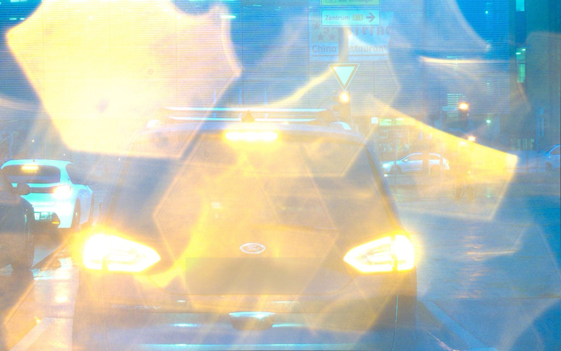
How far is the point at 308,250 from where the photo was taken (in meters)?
4.74

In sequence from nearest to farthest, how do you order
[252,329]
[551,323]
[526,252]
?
[252,329] → [551,323] → [526,252]

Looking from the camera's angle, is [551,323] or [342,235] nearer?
[342,235]

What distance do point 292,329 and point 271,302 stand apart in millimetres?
161

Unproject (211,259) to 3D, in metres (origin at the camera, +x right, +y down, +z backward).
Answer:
(-0.32, 0.41, -4.73)

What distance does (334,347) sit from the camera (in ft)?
15.3

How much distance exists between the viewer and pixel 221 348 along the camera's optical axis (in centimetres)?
469

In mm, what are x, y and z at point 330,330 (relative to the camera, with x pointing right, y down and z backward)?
(241, 734, -4677)

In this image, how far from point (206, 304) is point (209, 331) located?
0.46ft

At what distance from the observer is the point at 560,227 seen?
712 inches

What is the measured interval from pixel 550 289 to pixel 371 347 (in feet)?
22.0

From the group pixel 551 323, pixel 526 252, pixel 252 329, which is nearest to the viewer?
pixel 252 329

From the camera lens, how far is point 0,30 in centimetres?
2575

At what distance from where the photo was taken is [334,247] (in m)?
4.74

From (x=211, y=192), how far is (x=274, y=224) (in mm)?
334

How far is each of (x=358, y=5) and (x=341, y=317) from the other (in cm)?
2301

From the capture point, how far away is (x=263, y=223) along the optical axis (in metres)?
4.72

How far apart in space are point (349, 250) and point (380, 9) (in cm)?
2295

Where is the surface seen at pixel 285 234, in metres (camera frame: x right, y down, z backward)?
(0.03, 0.29, -4.74)

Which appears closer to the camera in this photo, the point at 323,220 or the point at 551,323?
the point at 323,220

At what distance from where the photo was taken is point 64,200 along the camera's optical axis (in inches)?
703

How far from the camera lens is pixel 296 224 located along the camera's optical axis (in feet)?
15.5
